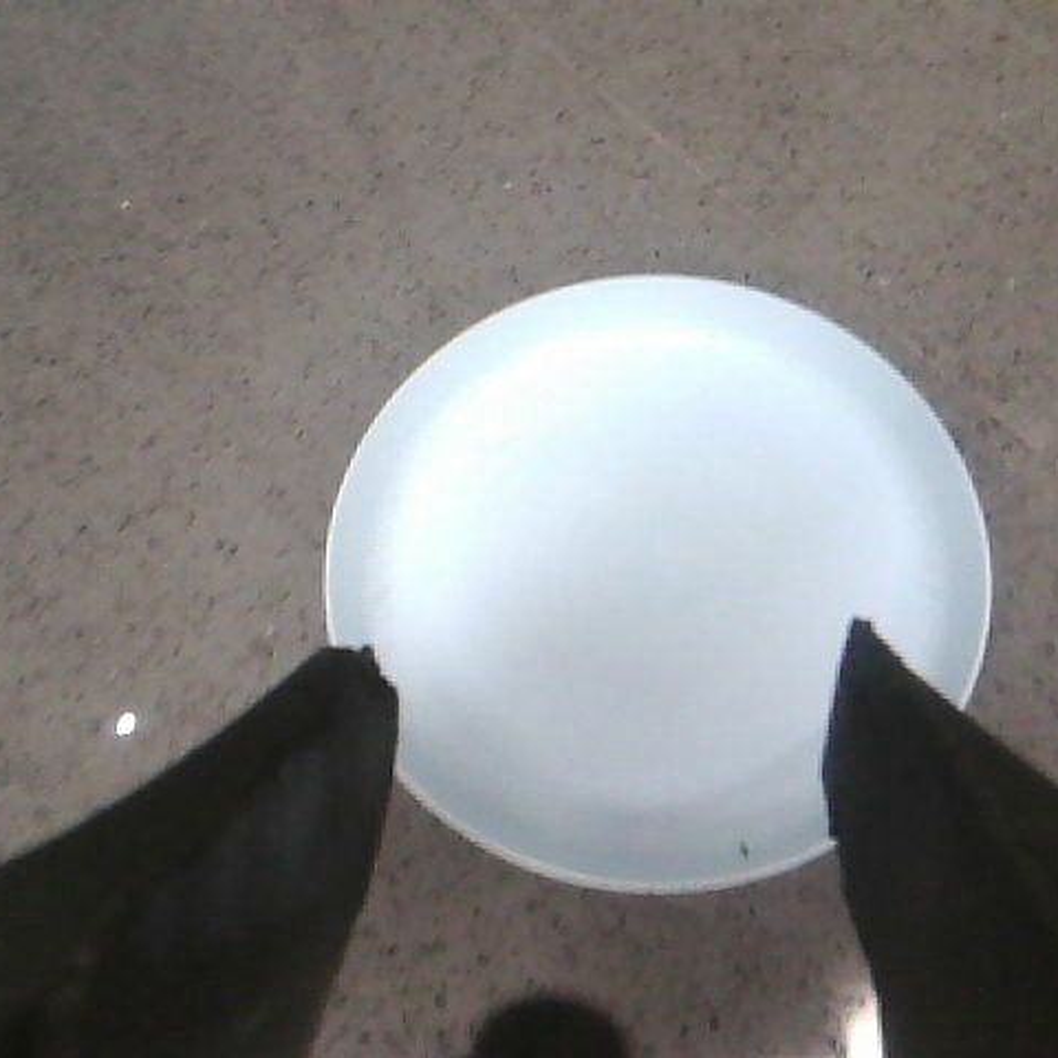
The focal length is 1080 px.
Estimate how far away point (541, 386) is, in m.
0.34
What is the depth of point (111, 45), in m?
0.41
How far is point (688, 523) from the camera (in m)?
0.32
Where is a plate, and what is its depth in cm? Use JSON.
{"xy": [616, 527], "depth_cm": 32.2}
